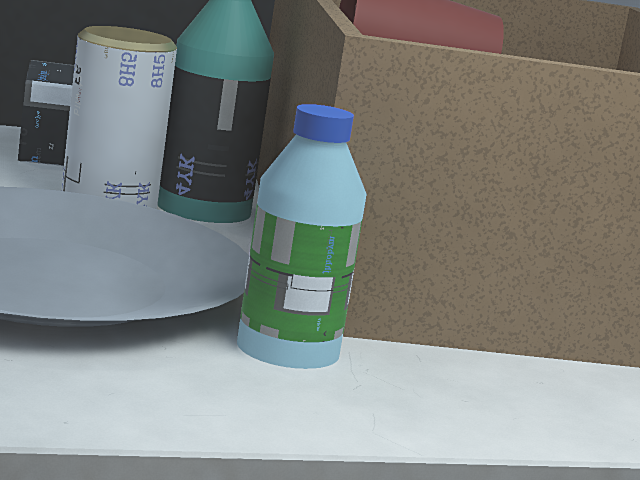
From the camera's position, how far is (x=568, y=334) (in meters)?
0.833

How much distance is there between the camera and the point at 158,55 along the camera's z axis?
940 mm

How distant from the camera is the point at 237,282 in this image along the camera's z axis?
0.819 m

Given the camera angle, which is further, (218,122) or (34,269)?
(218,122)

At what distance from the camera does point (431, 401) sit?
744 mm

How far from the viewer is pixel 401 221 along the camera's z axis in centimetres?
80.1

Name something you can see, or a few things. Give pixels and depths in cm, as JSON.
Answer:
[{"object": "bottle", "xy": [304, 246], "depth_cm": 74.0}]

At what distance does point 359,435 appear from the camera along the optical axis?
2.257ft

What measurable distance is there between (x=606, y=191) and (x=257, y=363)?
222 millimetres

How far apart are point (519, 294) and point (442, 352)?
5.5cm

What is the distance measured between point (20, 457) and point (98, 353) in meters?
0.123

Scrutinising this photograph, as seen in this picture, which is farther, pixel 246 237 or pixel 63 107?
pixel 63 107

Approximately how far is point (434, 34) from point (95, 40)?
23.8cm

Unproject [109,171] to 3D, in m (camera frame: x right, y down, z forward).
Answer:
(-0.139, -0.045, 0.951)

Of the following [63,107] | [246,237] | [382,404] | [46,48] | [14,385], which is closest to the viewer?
[14,385]

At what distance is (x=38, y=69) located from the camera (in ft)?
3.662

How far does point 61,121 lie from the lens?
1075 millimetres

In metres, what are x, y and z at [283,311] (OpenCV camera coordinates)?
(-0.019, 0.037, 0.751)
